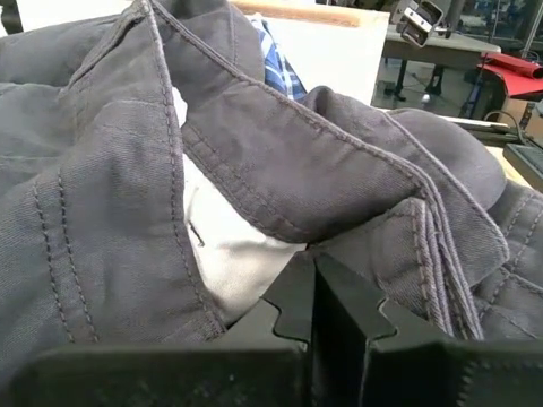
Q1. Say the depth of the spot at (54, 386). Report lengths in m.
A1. 0.035 m

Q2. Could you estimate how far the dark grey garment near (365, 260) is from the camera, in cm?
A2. 10.2 cm

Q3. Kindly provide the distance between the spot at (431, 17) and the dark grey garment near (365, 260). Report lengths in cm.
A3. 55.4 cm

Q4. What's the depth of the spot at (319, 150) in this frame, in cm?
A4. 10.9 cm

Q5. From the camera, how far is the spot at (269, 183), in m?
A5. 0.112 m

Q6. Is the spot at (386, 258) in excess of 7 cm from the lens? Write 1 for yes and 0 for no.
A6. 1

